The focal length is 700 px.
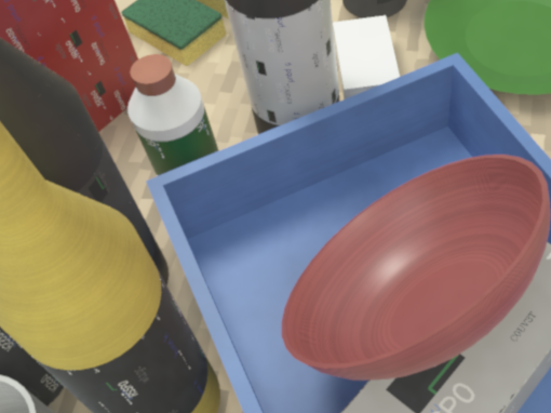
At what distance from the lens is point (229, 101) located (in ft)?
2.157

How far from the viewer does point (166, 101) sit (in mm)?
528

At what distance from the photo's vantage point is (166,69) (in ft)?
1.703

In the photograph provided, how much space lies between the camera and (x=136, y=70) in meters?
0.523

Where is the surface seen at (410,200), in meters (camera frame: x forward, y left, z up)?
(0.479, -0.092, 0.004)

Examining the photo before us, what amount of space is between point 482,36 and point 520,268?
1.272 feet

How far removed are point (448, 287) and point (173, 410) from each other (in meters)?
0.183

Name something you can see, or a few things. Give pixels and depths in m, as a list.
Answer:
- plate (527, 26): 0.656 m
- sponge (174, 23): 0.688 m

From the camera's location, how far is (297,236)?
0.558m

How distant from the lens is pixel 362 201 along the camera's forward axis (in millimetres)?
568

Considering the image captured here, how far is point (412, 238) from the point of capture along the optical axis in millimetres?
475

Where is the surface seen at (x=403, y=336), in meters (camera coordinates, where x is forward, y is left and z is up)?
(0.415, -0.076, -0.078)

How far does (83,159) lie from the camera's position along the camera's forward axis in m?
0.415
